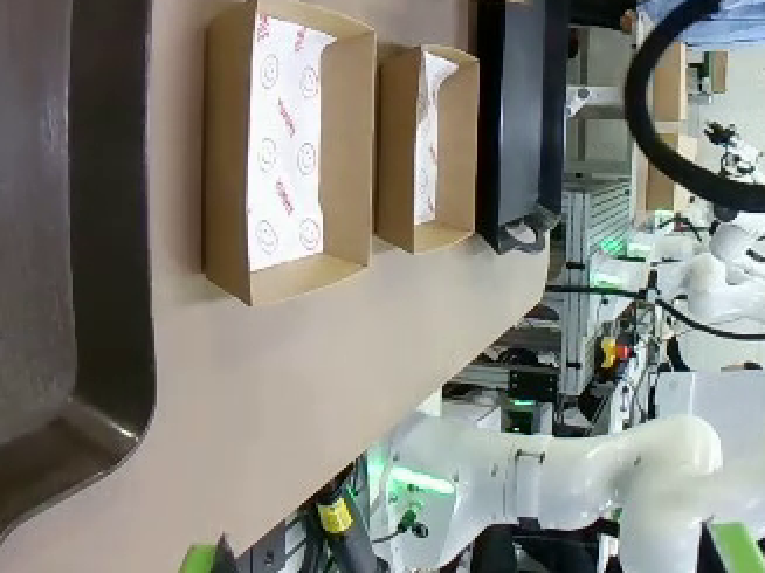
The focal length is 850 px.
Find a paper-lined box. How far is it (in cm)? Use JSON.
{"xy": [415, 183], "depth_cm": 57.8}
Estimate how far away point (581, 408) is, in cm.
280.2
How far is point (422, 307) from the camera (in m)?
0.71
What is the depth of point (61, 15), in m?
0.28
